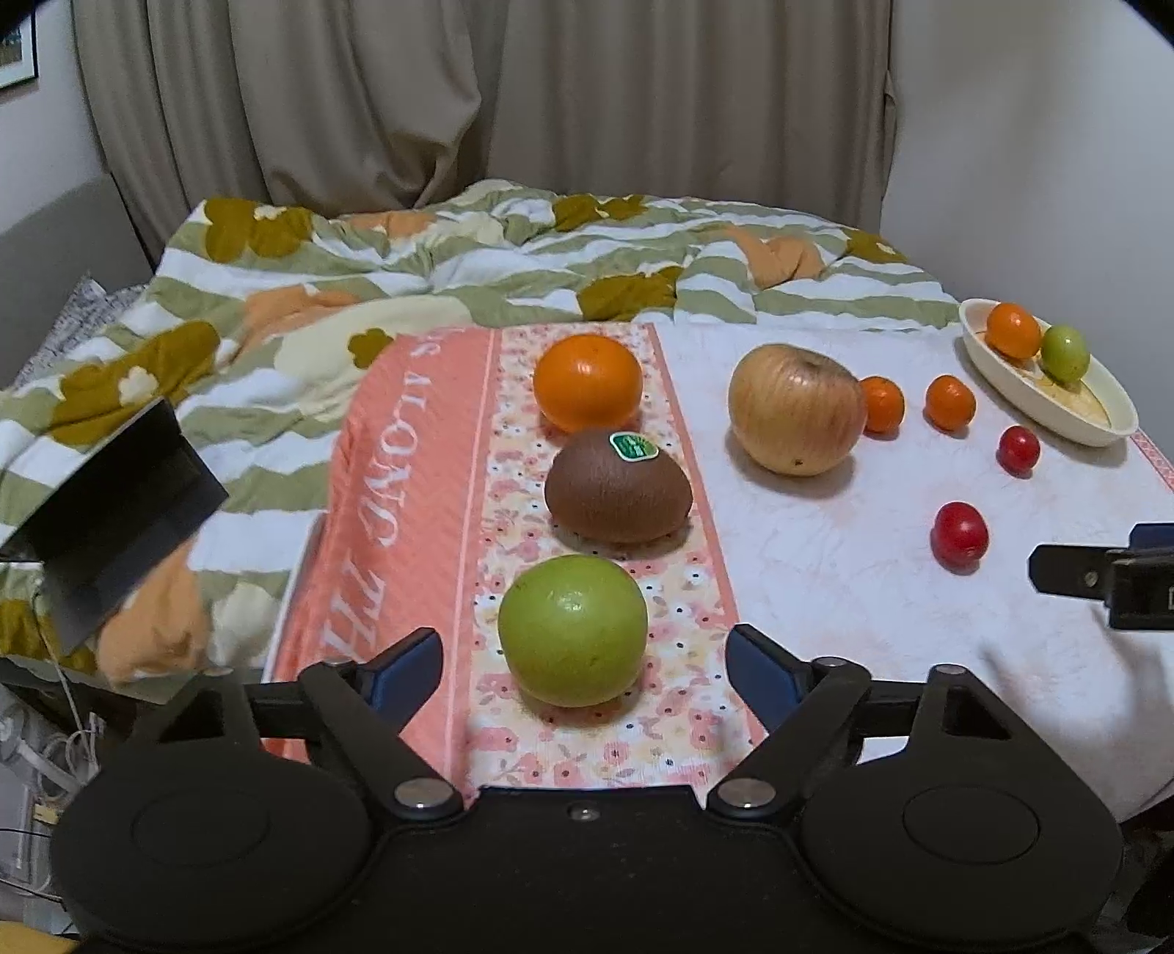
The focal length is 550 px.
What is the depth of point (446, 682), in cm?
20.0
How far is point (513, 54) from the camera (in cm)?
96.2
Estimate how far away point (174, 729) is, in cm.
7.1
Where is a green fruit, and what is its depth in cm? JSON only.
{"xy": [572, 621], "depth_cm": 16.3}
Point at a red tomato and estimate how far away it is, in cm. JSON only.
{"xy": [960, 538], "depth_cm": 22.2}
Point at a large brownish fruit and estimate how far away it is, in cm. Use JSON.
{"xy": [797, 405], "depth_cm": 23.5}
